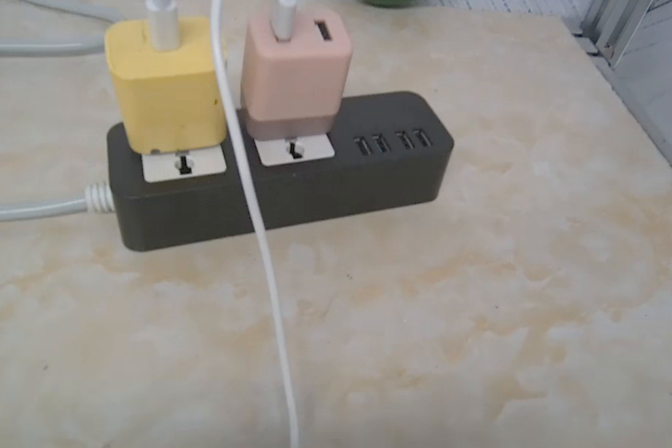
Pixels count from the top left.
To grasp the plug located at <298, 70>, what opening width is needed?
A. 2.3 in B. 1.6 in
B. 1.6 in

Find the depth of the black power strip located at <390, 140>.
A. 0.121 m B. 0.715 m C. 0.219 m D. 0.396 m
C. 0.219 m

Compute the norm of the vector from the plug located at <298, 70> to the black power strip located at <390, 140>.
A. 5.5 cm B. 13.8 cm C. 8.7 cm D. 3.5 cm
A. 5.5 cm

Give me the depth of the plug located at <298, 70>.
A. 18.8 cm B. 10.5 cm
A. 18.8 cm

